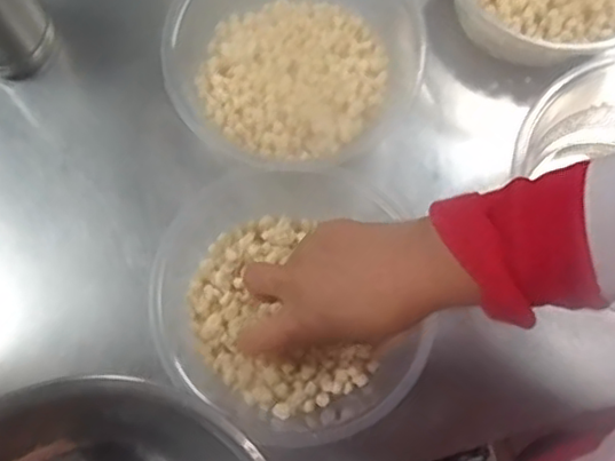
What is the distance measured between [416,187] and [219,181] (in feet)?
0.47

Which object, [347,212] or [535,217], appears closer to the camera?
[535,217]

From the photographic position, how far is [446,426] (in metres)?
0.49

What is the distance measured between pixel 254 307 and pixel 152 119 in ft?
0.57

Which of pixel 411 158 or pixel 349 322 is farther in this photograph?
pixel 411 158

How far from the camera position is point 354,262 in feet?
1.31

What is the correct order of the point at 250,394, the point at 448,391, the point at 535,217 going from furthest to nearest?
the point at 448,391
the point at 250,394
the point at 535,217

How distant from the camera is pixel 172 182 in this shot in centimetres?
52.0

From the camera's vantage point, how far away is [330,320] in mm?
397

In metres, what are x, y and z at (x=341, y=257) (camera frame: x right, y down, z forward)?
(0.019, 0.015, 0.403)

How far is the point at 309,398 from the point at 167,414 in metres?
0.18

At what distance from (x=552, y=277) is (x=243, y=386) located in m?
0.20

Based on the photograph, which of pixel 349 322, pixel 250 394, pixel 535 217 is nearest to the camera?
pixel 535 217

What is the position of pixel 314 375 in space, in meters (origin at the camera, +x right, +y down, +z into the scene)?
(0.004, 0.092, 0.458)

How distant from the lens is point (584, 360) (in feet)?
1.65

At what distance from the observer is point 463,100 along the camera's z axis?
56.6 centimetres

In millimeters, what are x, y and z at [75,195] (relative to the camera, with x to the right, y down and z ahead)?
(-167, -25, 514)

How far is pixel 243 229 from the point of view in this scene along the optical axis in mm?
481

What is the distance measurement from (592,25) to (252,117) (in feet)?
0.81

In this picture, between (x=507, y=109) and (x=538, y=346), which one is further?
(x=507, y=109)

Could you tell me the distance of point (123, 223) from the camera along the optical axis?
1.671 ft

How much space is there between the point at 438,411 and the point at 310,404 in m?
0.09

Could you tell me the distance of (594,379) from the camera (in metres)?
0.50
